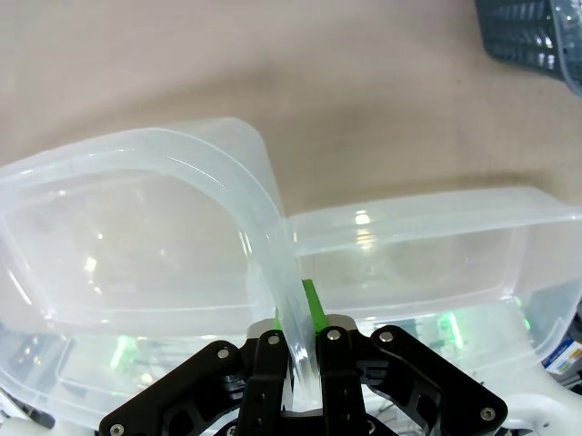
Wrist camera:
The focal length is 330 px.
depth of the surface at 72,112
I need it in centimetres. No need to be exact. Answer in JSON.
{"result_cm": 29}
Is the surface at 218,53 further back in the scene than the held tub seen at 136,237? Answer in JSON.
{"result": false}
